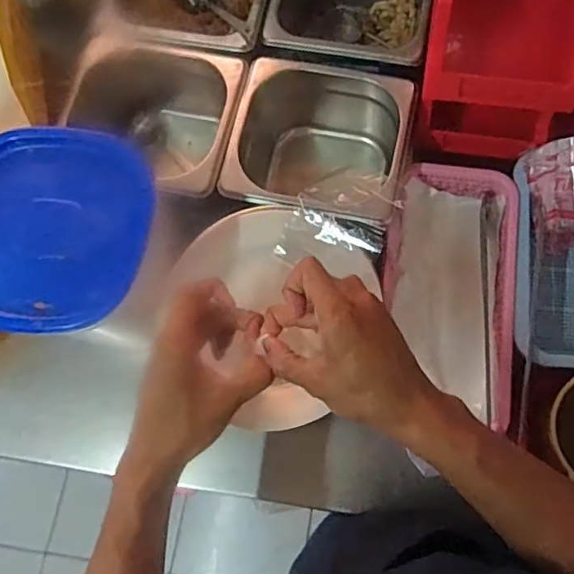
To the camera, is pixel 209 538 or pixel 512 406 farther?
pixel 209 538

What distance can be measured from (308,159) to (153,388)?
366mm

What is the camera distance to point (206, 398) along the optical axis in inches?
16.44

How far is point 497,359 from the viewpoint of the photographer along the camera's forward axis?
538 mm

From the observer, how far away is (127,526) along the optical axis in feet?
1.33

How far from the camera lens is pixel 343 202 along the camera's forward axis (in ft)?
1.76

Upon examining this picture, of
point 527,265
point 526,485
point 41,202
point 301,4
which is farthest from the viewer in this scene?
point 301,4

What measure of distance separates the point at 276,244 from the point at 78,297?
17.6 centimetres

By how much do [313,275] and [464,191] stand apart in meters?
0.27

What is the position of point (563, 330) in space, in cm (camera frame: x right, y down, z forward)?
(29.1, 4.5, 58.3)

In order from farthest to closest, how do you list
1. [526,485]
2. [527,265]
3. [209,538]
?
[209,538] → [527,265] → [526,485]

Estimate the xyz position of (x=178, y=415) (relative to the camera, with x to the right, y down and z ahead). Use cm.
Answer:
(-7.2, 8.8, 41.2)

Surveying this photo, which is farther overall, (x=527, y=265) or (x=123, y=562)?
(x=527, y=265)

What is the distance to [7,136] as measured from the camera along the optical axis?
503 mm

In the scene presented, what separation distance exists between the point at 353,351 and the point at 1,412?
43.3cm

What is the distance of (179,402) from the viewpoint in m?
0.41

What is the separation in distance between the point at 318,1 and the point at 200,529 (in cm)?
113.8

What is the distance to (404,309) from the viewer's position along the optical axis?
1.836 feet

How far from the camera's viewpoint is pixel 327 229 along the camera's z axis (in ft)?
1.78

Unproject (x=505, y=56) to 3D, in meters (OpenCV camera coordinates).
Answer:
(0.221, -0.232, 0.566)

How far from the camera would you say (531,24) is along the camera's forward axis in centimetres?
54.1

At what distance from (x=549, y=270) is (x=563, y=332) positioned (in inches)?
2.65

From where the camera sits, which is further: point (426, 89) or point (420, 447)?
point (426, 89)
